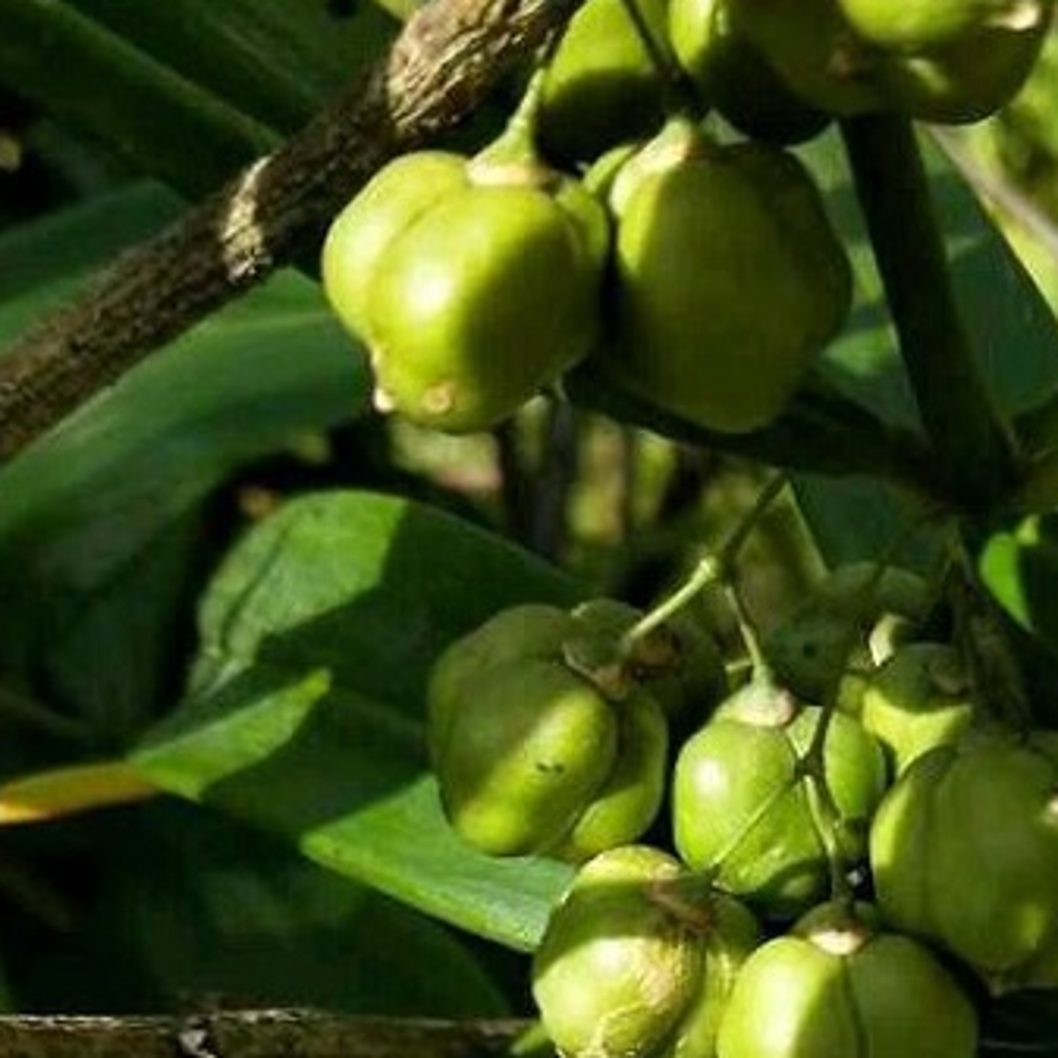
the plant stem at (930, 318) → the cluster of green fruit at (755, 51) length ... 0.027 metres.
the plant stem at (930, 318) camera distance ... 0.236 metres.
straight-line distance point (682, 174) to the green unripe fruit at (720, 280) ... 0.006 metres.
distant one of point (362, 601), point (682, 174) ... Point (362, 601).
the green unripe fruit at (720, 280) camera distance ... 0.213 metres.
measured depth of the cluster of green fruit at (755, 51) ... 0.213 metres.
